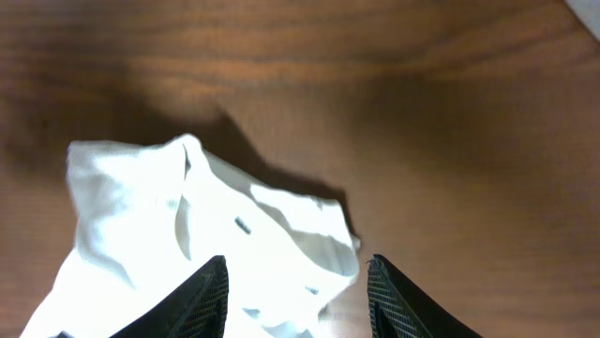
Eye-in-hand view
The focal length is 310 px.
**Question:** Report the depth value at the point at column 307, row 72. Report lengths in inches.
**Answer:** The point at column 307, row 72 sits about 8.7 in away.

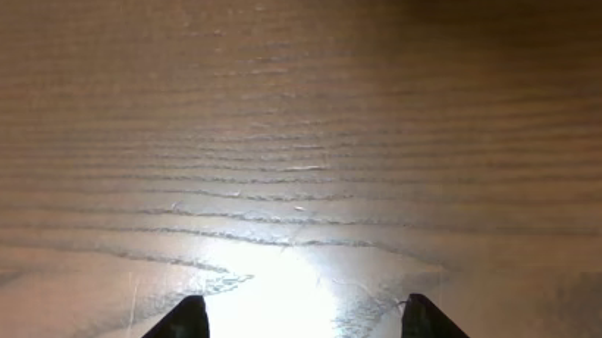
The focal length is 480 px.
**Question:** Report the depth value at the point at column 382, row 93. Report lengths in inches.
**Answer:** The point at column 382, row 93 sits about 7.5 in away.

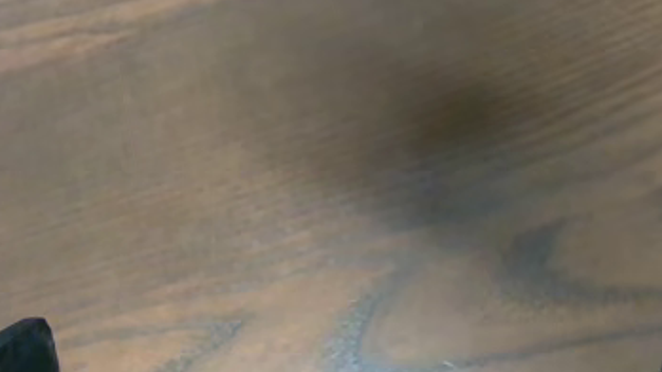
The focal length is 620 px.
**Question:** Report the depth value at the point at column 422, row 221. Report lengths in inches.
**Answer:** The point at column 422, row 221 sits about 12.0 in away.

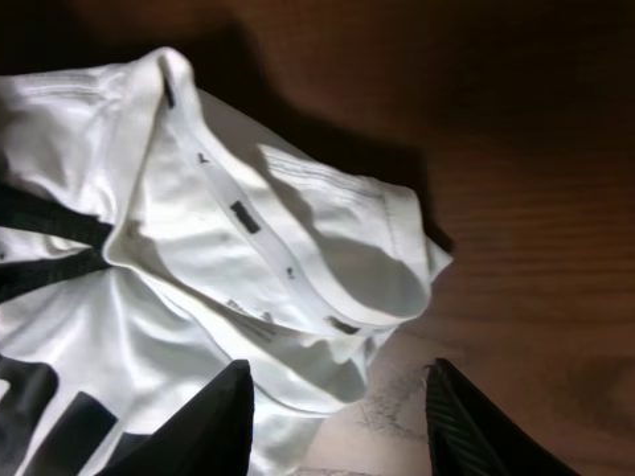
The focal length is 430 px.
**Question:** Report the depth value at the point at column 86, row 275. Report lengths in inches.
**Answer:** The point at column 86, row 275 sits about 7.8 in away.

